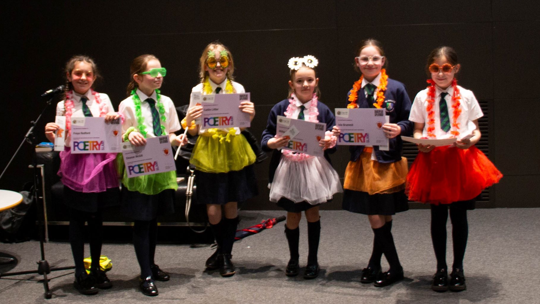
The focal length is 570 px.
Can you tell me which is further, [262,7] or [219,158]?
[262,7]

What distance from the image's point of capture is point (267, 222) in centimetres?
490

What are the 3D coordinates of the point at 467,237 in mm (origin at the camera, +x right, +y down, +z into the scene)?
(1282, 553, 3718)

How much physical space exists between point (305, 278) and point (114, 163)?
1380mm

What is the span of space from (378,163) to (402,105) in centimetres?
36

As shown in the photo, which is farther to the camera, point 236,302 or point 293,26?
point 293,26

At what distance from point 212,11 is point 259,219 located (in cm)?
197

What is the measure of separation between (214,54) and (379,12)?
7.40ft

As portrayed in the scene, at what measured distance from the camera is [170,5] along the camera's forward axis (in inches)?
210

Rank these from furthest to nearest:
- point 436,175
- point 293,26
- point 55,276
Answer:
point 293,26, point 55,276, point 436,175

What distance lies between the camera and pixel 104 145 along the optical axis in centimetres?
331

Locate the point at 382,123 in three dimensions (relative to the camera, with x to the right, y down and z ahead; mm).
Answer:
(631, -160, 3208)

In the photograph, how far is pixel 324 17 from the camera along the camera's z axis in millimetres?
5245

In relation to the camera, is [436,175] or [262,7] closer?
[436,175]

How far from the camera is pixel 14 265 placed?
408 cm

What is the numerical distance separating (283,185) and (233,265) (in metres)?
0.69

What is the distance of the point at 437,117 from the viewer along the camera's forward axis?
3.23 m

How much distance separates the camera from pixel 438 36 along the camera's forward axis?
5.16 metres

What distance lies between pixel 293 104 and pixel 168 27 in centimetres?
230

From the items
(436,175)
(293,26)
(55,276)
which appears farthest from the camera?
(293,26)

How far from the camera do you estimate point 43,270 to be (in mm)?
3606

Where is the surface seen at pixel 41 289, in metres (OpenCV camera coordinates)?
(-1.44, 0.87, 3.59)

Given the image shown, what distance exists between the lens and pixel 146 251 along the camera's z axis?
3.47 m
